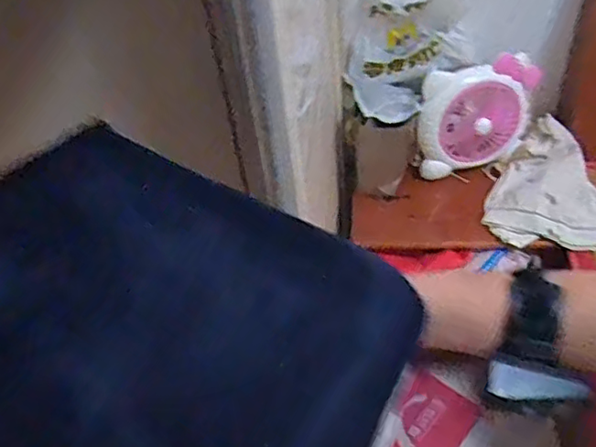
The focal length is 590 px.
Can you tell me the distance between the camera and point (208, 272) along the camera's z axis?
34.1cm

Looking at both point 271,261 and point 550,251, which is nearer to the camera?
point 271,261

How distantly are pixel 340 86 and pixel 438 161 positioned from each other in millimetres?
276

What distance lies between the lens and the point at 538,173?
49.44 inches

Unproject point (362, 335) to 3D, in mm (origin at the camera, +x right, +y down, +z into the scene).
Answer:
(36, 64, 335)

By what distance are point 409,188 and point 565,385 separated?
3.123 feet

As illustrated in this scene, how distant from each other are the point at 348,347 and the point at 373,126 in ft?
3.134

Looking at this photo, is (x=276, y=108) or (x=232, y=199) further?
(x=276, y=108)

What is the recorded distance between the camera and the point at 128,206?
13.64 inches

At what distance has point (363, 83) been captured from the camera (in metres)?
1.275

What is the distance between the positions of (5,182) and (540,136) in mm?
1196

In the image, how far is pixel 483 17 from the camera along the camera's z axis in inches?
52.20

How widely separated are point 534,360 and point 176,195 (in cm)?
25.3

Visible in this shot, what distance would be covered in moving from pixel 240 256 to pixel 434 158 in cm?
104.4

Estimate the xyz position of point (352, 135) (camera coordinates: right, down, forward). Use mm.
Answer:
(116, -189, 1266)

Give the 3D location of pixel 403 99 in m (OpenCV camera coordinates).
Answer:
(0.225, -0.265, 1.260)

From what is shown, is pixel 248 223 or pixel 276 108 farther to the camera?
pixel 276 108

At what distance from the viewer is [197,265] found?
1.118 feet

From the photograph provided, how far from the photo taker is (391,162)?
4.215 feet

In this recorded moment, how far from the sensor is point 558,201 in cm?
121.7

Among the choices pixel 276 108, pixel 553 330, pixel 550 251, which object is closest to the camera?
pixel 553 330

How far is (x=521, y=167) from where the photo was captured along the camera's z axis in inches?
50.33

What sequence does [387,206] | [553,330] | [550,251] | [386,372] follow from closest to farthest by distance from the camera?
[386,372], [553,330], [550,251], [387,206]
